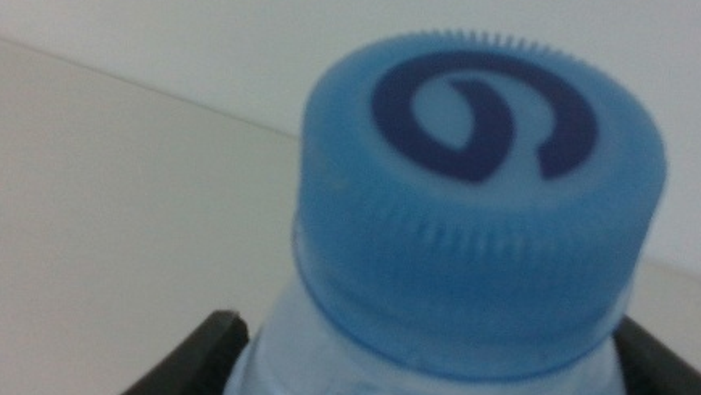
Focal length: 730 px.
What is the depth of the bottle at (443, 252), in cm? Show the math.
Real size ≈ 18.3 cm
Opposite edges: (293, 237), (633, 273)
Size in pixels = √((633 - 293)² + (273 - 237)²) = 342 px
Distance = focal length × real size / size in pixels = 730 × 18.3 / 342 = 39.1 cm
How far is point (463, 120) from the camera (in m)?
0.39
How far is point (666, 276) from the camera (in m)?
0.40
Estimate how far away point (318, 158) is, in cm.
40.7
